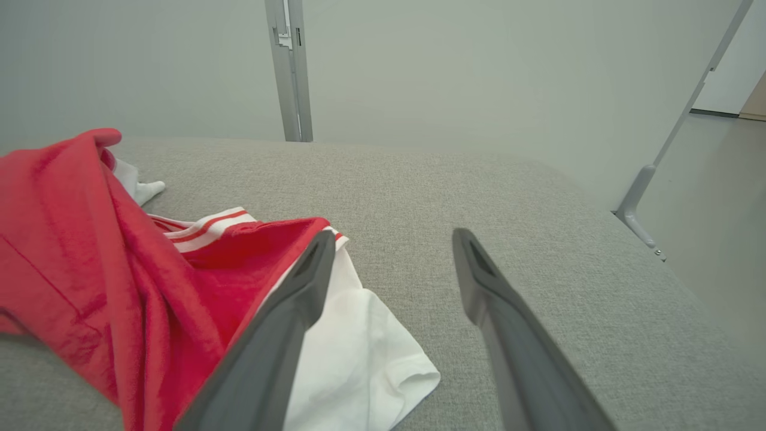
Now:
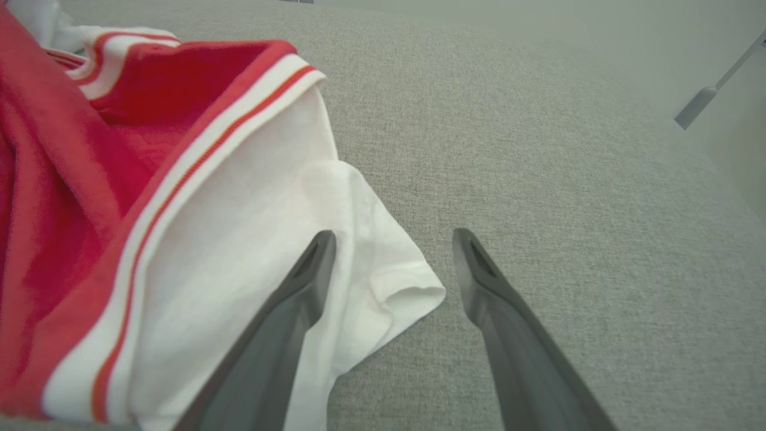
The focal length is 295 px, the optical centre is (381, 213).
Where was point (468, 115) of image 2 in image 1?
[443, 233]
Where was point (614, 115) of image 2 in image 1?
[555, 218]
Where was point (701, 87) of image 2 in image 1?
[640, 167]
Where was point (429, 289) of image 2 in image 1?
[428, 374]
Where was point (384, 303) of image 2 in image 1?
[398, 388]
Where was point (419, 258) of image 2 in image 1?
[419, 351]
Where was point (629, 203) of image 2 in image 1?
[571, 291]
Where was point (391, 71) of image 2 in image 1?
[383, 202]
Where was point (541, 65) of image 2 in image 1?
[495, 182]
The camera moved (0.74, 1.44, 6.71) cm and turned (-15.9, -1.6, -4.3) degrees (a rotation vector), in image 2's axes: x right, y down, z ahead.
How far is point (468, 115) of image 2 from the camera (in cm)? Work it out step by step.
Match in image 1: (443, 233)
Lens distortion: small
With the camera's turn undone = (443, 233) rotated by (15.9, 1.6, 4.3) degrees = (454, 155)
Parallax in y = 155 - 115 = 40 px
Pixels from centre = 155 - 213 = -58 px
Depth = (focal length · move down - pixels from centre · move ahead) / parallax = (295 · 1.44 - (-58) · 6.71) / 40 = (424.8 - (-389.18)) / 40 = 813.98 / 40 = 20.3 cm
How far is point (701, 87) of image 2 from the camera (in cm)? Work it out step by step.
Match in image 1: (640, 167)
Lens distortion: too large to triangulate
Depth ≈ 67.2 cm
